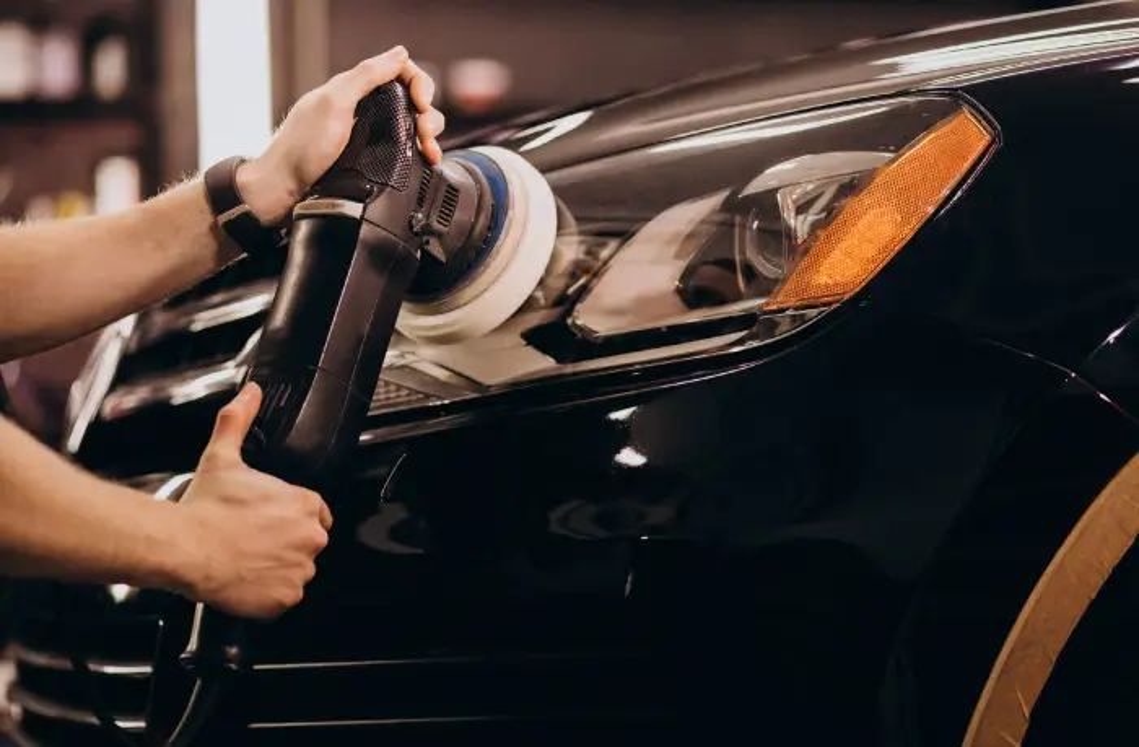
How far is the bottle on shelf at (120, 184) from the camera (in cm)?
520.3
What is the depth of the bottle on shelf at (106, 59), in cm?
514.8
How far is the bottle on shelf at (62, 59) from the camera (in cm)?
514.1
